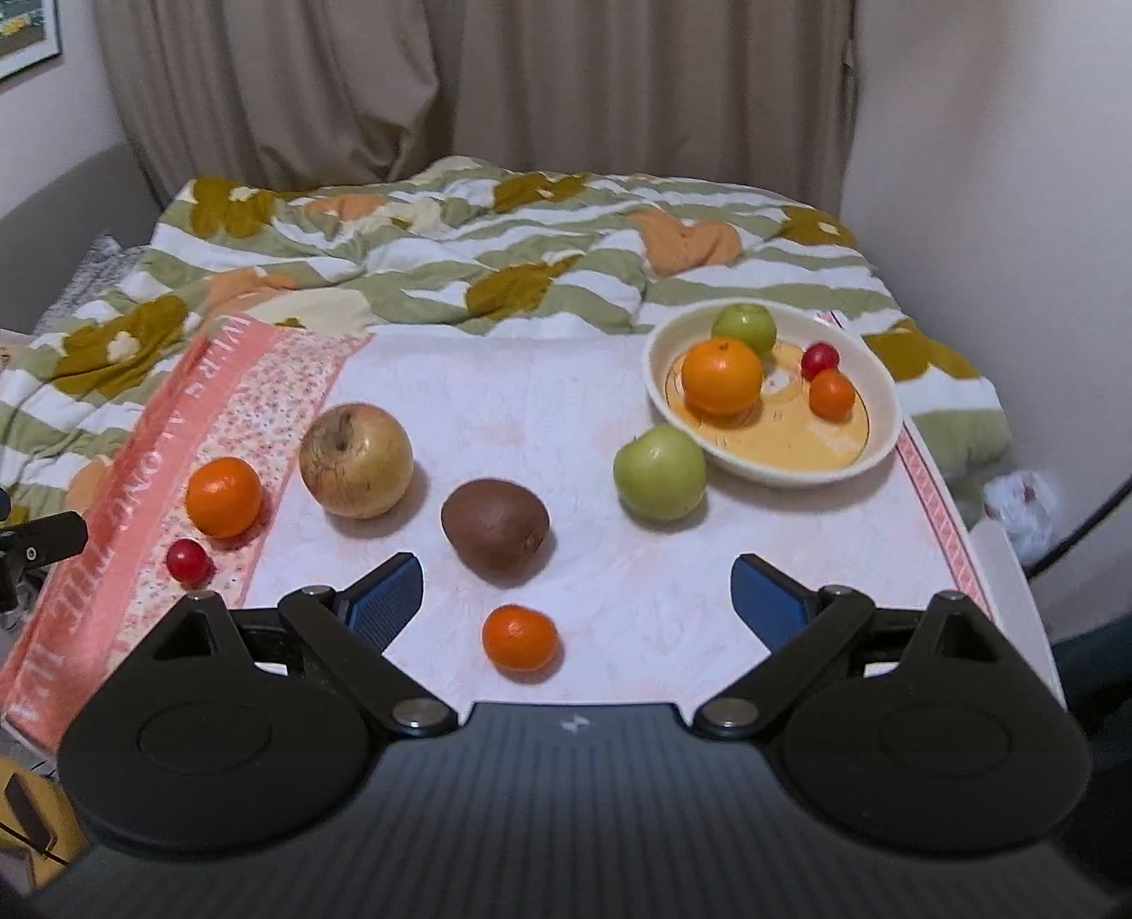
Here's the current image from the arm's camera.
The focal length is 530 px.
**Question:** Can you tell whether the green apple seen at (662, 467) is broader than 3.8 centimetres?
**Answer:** Yes.

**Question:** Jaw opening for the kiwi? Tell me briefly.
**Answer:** Something like 5.9 centimetres.

